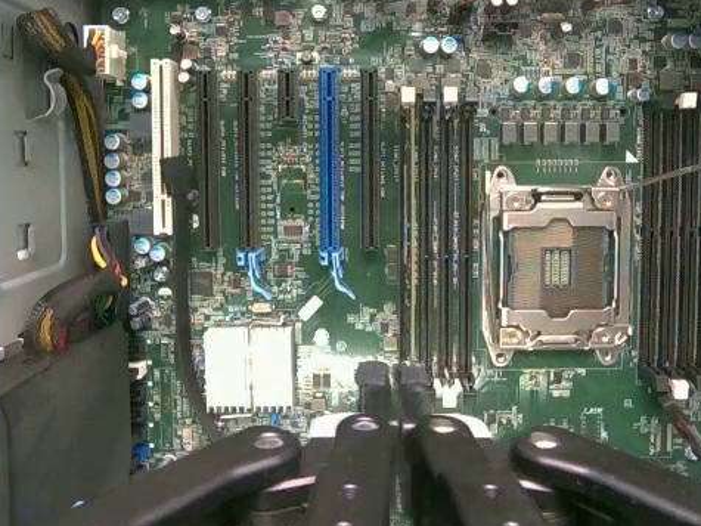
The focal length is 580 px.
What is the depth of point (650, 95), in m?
0.297
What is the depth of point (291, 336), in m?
0.297
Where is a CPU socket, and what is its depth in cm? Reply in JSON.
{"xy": [555, 268], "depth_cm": 30.0}
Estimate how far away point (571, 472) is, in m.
0.093
